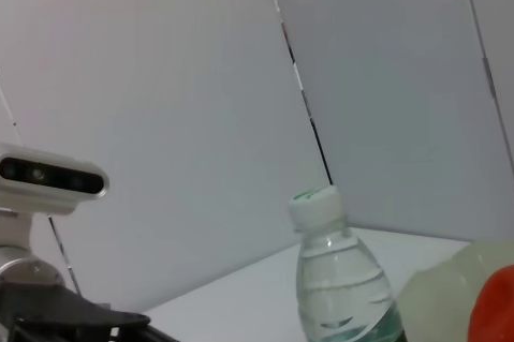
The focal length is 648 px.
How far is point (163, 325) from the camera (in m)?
0.815
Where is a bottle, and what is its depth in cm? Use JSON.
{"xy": [356, 333], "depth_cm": 37.7}
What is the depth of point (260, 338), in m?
0.679
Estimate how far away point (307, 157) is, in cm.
102.2
